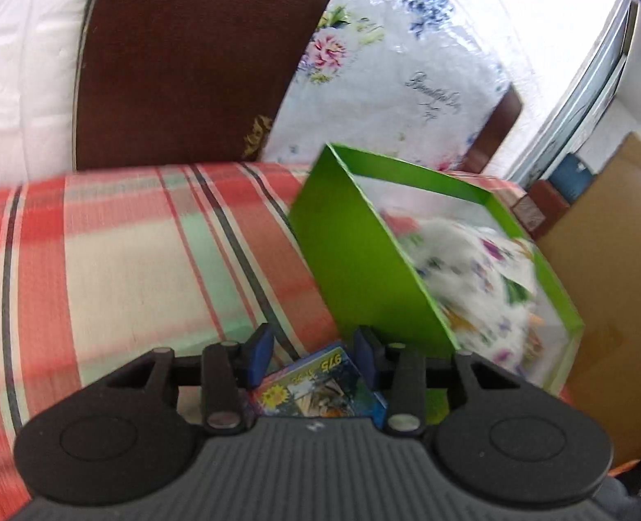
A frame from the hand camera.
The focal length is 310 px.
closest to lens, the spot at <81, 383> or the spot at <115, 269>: the spot at <81, 383>
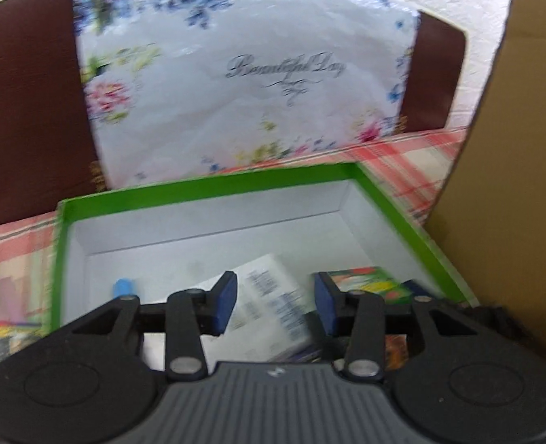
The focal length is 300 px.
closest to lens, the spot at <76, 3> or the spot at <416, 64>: the spot at <76, 3>
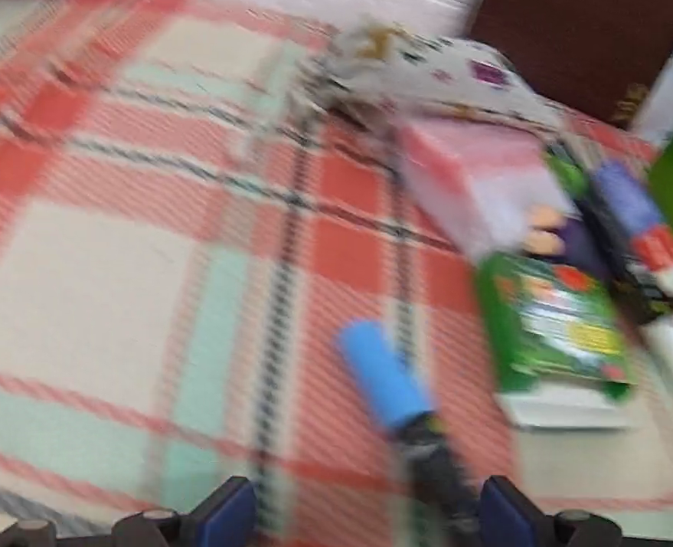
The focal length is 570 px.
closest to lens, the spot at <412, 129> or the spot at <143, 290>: the spot at <143, 290>
